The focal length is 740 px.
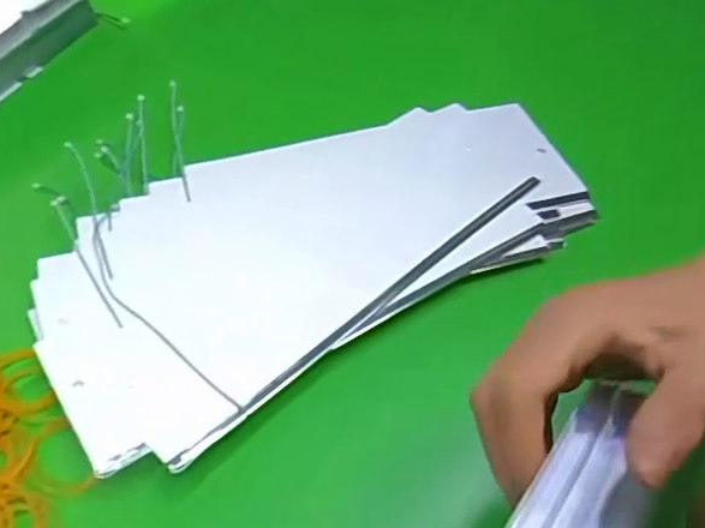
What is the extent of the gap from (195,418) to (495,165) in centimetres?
31.2

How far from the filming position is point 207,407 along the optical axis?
0.390 m

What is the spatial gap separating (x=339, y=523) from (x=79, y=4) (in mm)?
466

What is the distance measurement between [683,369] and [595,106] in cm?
81.9

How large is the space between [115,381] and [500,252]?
23.7 cm

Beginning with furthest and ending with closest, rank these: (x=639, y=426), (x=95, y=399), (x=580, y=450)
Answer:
(x=95, y=399) → (x=580, y=450) → (x=639, y=426)

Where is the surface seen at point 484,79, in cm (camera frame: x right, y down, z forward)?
(16.8, -23.4, 93.7)

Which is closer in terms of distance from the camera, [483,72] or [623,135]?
[483,72]

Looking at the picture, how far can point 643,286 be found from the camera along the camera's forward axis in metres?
0.279

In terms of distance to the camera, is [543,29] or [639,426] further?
[543,29]

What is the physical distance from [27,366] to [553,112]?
779 millimetres

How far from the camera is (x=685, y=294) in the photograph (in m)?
0.275

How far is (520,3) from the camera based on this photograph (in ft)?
2.753

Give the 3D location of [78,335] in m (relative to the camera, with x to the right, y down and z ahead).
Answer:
(-0.155, 0.040, 0.419)

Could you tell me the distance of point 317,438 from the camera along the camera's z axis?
0.414 m

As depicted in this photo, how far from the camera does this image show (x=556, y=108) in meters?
0.995

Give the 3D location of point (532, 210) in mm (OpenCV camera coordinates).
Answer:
(118, -35, 484)

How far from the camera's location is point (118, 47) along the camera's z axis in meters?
0.644

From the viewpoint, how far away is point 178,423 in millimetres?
382

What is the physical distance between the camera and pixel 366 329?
42.2cm

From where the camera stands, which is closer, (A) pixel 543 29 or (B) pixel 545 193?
(B) pixel 545 193

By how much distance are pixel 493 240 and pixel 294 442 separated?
0.564 feet

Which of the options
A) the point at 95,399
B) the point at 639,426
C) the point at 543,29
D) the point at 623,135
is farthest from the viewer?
the point at 623,135
